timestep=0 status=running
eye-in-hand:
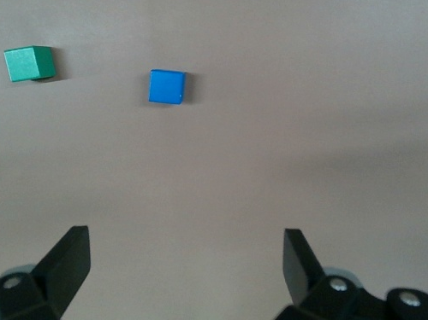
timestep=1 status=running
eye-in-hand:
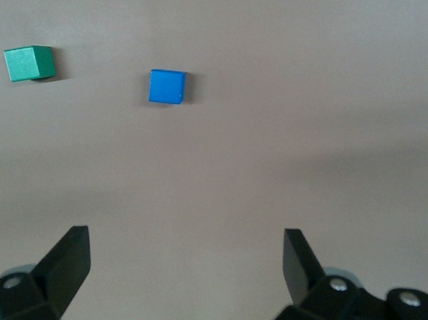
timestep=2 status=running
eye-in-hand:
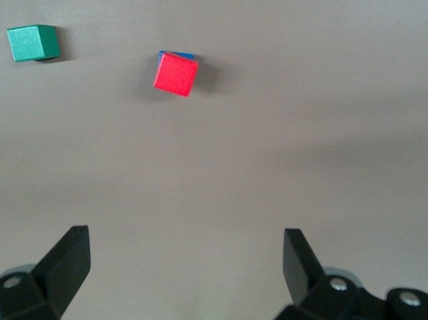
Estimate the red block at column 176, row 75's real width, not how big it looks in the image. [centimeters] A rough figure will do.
around 5 cm

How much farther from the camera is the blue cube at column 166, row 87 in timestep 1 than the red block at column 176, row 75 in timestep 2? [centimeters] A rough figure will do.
7 cm

